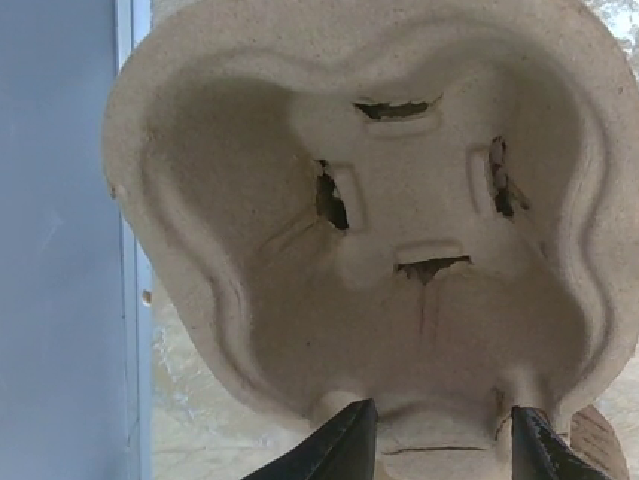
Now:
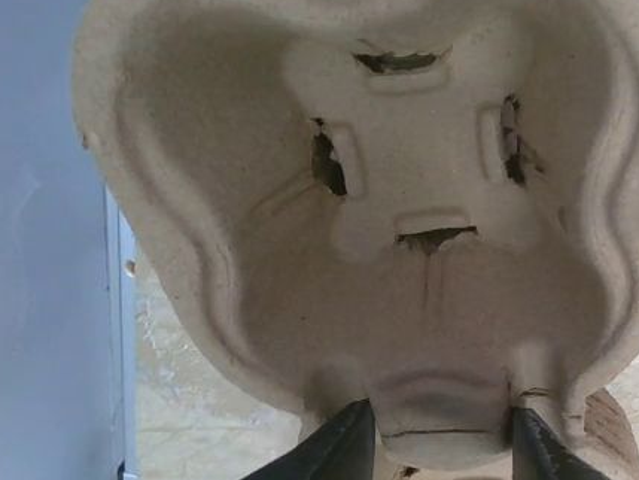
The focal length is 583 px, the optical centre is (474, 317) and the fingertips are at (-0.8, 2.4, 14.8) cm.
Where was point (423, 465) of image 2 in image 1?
out of view
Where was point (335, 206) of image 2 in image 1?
[338, 239]
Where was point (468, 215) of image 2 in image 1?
[461, 246]
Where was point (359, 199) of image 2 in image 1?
[360, 232]
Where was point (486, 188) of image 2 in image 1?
[477, 221]
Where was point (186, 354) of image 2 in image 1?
[200, 378]
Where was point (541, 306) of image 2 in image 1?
[534, 330]
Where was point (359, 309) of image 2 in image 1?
[365, 336]
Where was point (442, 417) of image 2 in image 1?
[438, 435]
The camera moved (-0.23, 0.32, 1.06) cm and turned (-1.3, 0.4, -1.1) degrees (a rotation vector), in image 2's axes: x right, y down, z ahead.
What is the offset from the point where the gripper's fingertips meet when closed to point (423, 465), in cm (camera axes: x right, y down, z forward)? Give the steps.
Same point in image 1: out of view, so can't triangulate
Depth by eye ≈ 14.8 cm
Right of the camera = (x - centre x) · depth / focal length = (423 - 474) · 14.8 / 583 = -1.3 cm
Down from the camera = (y - centre y) · depth / focal length = (465 - 317) · 14.8 / 583 = 3.8 cm
Offset = (right, down, depth) - fingertips = (-1.3, 3.8, 14.8) - (-0.8, 2.4, 14.8) = (-0.5, 1.4, 0.0) cm
Would the fingertips close on that exact spot? yes
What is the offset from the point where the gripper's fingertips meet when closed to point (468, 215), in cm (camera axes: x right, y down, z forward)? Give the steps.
Same point in image 1: (461, 246)
Lens distortion: small, but the point shifts too little to triangulate reliably
Depth by eye ≈ 15.0 cm
Right of the camera = (x - centre x) · depth / focal length = (468 - 474) · 15.0 / 583 = -0.2 cm
Down from the camera = (y - centre y) · depth / focal length = (215 - 317) · 15.0 / 583 = -2.6 cm
Offset = (right, down, depth) - fingertips = (-0.2, -2.6, 15.0) - (-0.8, 2.4, 14.8) = (0.6, -5.0, 0.2) cm
Would the fingertips close on that exact spot? no
